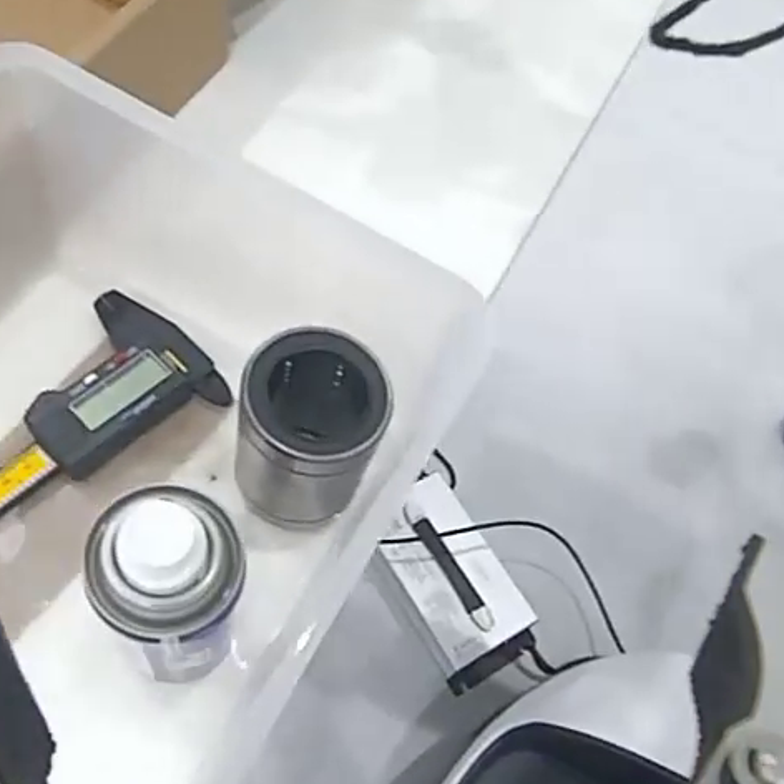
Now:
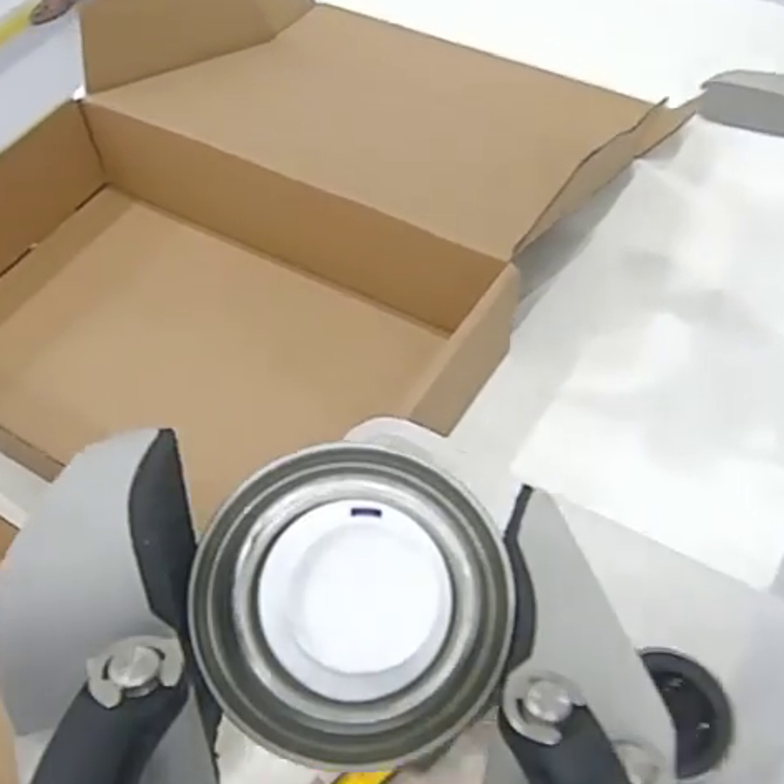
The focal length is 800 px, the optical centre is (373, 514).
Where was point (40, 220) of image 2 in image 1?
out of view
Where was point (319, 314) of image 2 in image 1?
out of view
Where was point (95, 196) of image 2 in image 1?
out of view
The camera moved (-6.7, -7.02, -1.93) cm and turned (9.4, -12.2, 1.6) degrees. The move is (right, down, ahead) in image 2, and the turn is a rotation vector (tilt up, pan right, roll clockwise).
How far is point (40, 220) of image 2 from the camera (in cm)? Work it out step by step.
In image 1: out of view, so can't triangulate
Depth ≈ 52.3 cm
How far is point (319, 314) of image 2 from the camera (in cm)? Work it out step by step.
In image 1: out of view, so can't triangulate
Depth ≈ 48.6 cm
